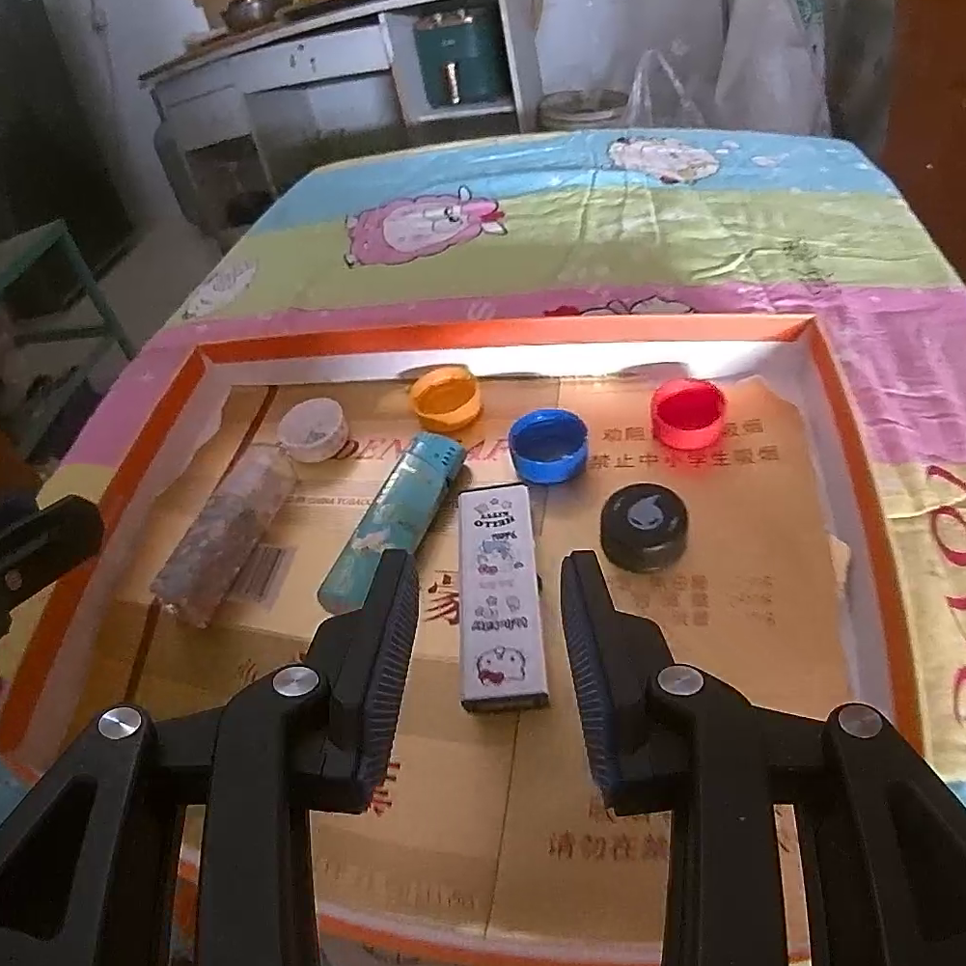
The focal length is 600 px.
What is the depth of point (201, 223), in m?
1.997
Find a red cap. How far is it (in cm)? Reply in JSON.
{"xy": [688, 414], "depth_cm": 22.9}
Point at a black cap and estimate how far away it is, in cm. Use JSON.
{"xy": [644, 514], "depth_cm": 18.8}
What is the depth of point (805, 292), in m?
0.288
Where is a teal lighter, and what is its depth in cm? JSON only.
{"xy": [393, 519], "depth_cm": 20.4}
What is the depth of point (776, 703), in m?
0.149
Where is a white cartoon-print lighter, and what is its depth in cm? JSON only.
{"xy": [501, 597], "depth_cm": 17.6}
